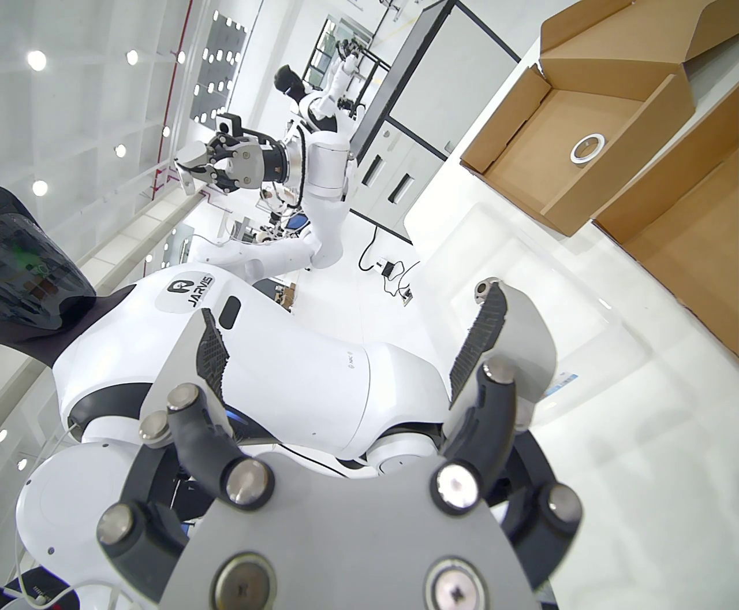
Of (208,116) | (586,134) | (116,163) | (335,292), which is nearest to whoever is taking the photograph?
(586,134)

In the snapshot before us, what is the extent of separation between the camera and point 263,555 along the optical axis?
46 mm

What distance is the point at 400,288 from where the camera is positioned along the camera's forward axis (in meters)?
2.032

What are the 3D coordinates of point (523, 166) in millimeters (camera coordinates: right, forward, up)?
(327, 512, 247)

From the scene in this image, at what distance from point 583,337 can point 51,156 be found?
218.53 inches

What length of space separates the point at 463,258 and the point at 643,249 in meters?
0.288

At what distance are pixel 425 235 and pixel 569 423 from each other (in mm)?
535

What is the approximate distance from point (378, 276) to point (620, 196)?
2.205m

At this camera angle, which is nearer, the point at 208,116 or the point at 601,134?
the point at 601,134

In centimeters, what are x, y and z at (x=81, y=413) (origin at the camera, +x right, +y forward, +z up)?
(-32.8, 32.3, -14.5)

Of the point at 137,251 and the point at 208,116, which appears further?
the point at 208,116

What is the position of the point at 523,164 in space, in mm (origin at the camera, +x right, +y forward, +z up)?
(327, 511, 250)

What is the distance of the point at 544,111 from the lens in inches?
20.09

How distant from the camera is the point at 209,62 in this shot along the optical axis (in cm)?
523.4

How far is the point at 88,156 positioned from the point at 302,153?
18.610ft

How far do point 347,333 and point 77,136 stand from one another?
4.758 metres

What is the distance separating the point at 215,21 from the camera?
483.7cm

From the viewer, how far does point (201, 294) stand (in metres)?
0.401

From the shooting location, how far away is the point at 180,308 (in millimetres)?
374

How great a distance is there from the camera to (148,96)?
4.622m

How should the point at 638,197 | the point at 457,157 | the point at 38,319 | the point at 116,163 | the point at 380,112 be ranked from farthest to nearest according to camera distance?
the point at 116,163
the point at 380,112
the point at 457,157
the point at 38,319
the point at 638,197

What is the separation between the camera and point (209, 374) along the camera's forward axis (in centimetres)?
9.7

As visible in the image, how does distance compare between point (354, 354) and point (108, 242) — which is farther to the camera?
point (108, 242)
